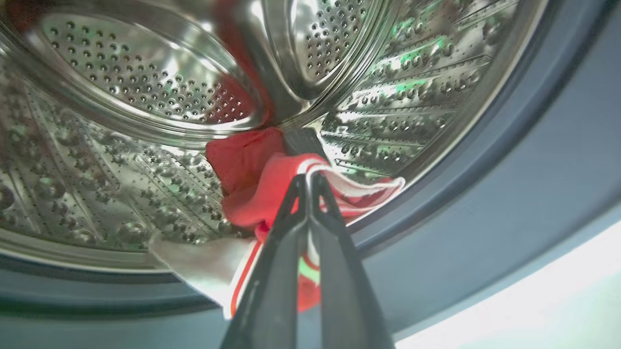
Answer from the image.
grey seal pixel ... (499,192)
